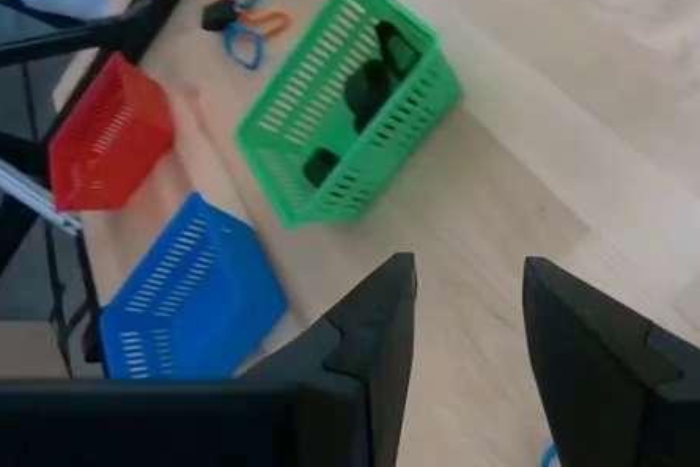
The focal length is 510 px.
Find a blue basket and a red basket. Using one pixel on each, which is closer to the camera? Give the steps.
Blue basket: pixel (197, 307), depth ≈ 44.0 cm
Red basket: pixel (110, 150), depth ≈ 50.3 cm
Compare the depths: 44.0 < 50.3
Closer to the camera: blue basket
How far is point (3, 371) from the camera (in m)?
2.02
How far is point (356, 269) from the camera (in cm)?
35.6
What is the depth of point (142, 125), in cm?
50.2
